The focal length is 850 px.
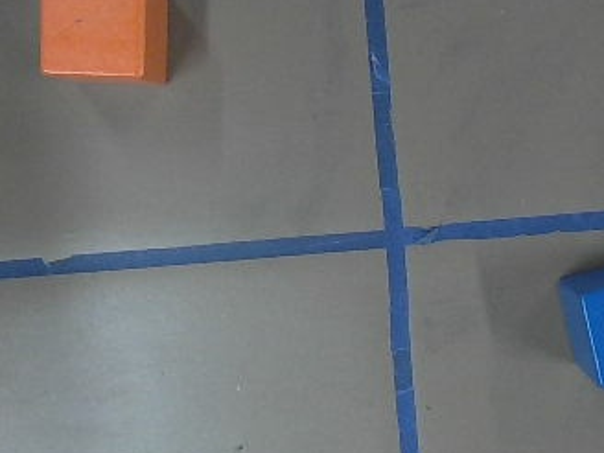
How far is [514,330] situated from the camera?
1.492 feet

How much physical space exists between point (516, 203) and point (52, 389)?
0.898 feet

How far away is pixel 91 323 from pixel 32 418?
6.5 centimetres

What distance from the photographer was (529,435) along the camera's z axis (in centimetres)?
45.9

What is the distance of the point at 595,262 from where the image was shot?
448mm

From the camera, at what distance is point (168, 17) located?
0.452 m

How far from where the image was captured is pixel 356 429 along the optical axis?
466 mm

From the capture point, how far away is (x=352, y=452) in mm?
468

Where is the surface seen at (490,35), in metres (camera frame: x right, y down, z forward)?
(0.098, -0.099, 0.442)

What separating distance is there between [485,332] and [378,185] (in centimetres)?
9.9

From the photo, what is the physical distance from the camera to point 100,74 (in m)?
0.412

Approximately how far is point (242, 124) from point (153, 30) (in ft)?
0.216

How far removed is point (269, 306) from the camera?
1.522 feet

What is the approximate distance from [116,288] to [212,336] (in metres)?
0.058

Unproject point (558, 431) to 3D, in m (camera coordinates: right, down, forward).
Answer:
(0.141, 0.113, 0.458)

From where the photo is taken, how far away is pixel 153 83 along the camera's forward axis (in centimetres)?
43.7

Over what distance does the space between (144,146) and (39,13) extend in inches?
3.44

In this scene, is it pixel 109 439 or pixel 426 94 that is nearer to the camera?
pixel 426 94

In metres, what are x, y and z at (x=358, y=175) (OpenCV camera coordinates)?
(0.030, -0.027, 0.454)
